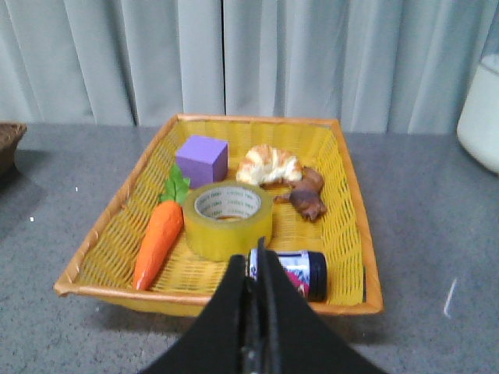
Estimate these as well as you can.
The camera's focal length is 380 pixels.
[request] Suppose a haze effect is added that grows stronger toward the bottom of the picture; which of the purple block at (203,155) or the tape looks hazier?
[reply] The tape.
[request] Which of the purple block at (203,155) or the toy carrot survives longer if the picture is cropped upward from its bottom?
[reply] The purple block.
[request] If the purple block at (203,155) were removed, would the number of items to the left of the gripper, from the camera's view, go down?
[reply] Yes.
